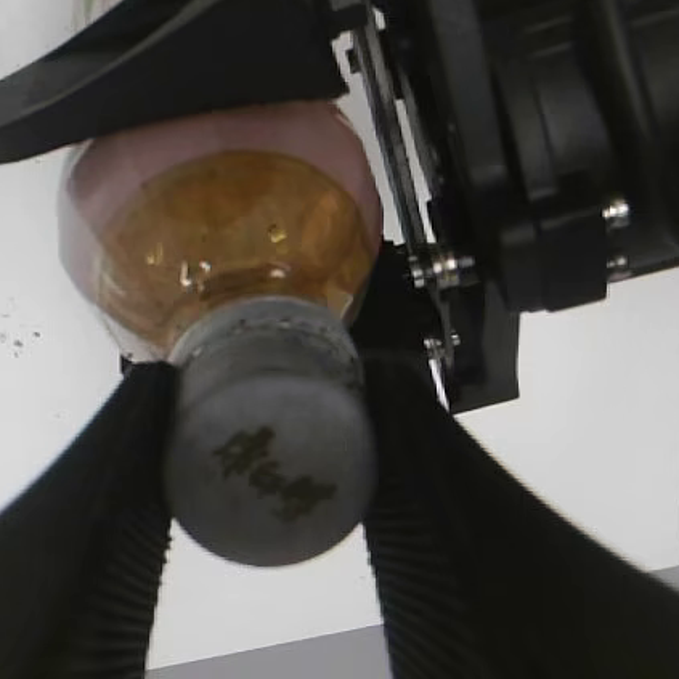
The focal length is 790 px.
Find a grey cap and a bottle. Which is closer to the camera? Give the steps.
Grey cap: pixel (270, 455), depth ~ 10.2 cm
Bottle: pixel (220, 230), depth ~ 12.7 cm
Compare the depths: 10.2 < 12.7
Closer to the camera: grey cap
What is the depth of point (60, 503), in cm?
8.2
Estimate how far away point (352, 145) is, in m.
0.147
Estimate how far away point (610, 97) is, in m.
0.120
